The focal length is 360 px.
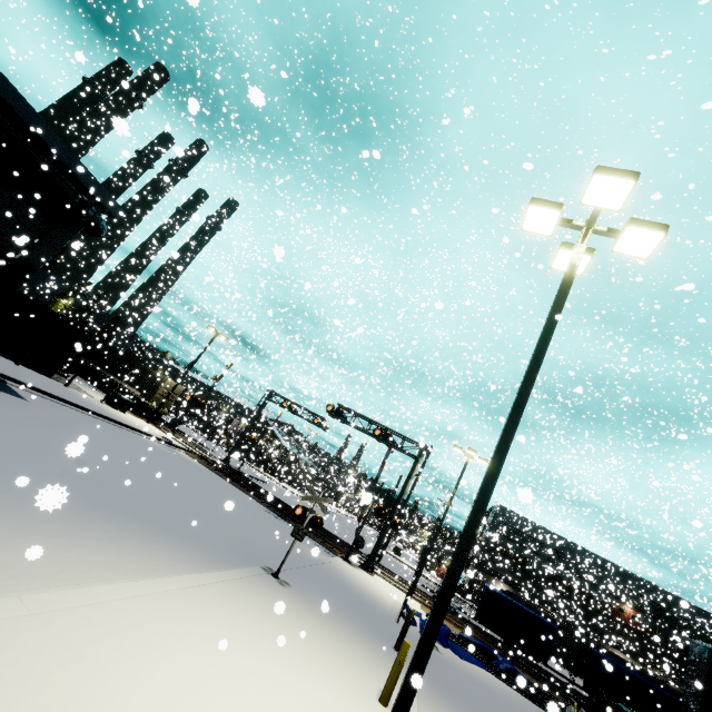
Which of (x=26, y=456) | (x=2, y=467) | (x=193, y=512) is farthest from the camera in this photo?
(x=193, y=512)

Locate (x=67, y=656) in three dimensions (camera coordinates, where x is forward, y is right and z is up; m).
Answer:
(4.05, -3.28, -3.42)

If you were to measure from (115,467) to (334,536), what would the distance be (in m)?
21.9

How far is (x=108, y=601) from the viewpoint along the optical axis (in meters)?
5.38

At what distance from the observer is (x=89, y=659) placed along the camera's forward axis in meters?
4.20

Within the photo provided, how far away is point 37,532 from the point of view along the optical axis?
6566mm

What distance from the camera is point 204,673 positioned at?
16.7 feet

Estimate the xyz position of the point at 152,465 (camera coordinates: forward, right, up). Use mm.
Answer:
(17531, -9998, -5396)

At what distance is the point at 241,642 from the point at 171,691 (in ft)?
7.33

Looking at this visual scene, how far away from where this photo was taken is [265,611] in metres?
8.27

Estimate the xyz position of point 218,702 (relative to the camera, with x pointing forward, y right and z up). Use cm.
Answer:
(471, -182, -459)

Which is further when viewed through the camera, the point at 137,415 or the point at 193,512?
the point at 137,415

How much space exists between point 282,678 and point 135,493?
8.53m

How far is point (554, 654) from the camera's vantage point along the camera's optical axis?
2841 centimetres

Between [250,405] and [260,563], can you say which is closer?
[260,563]

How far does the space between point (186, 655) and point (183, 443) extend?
29577 mm

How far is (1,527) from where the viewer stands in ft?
20.0

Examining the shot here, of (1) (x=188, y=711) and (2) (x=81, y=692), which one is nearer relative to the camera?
(2) (x=81, y=692)

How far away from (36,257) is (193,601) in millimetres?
21473

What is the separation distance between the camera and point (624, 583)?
52.5 meters

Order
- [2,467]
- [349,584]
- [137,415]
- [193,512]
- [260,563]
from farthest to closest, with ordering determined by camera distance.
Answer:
[137,415] → [349,584] → [193,512] → [260,563] → [2,467]

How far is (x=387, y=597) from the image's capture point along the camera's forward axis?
18156 millimetres

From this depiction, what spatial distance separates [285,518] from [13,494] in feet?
65.9
